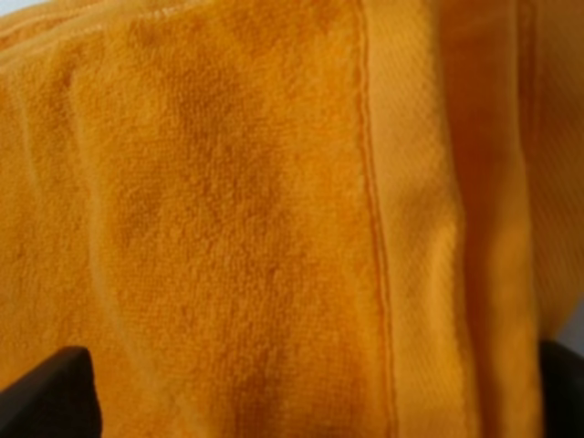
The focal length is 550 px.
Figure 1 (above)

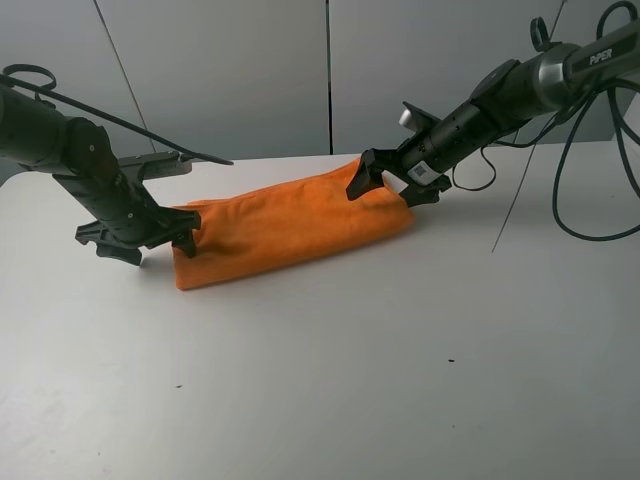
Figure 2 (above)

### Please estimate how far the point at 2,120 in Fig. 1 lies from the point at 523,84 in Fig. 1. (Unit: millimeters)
171 millimeters

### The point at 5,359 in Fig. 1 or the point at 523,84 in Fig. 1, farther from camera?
the point at 5,359 in Fig. 1

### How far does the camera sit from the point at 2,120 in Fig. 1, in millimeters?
196 millimeters

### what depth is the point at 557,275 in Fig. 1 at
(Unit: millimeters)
110 millimeters

